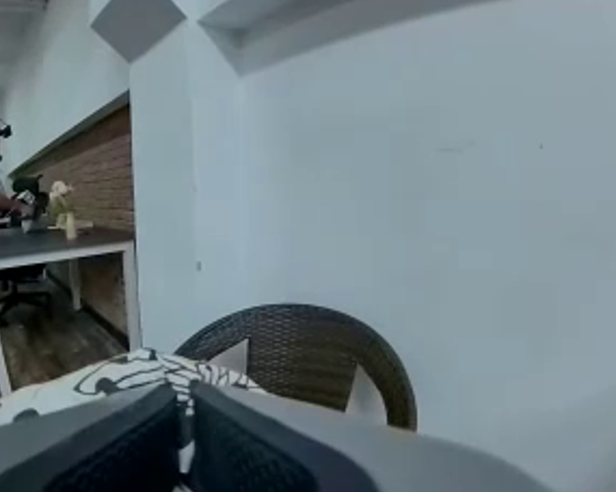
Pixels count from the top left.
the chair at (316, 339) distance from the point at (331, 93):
60 cm
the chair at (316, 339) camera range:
81 cm
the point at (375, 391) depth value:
78 cm
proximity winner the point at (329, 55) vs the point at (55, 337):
the point at (329, 55)
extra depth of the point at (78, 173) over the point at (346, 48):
119 cm
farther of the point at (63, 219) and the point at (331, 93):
the point at (63, 219)
